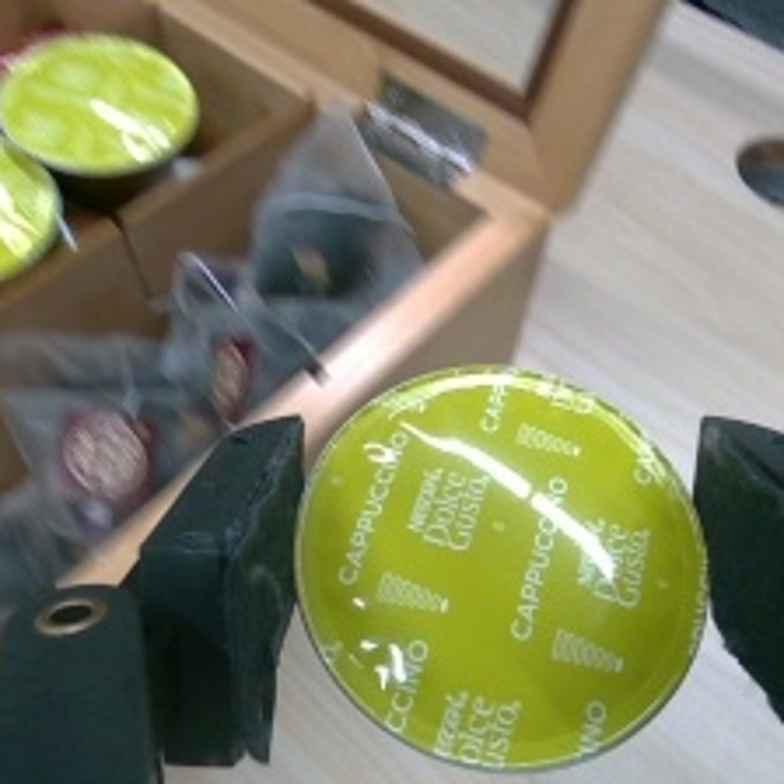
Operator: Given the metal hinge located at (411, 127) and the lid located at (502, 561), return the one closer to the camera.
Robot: lid
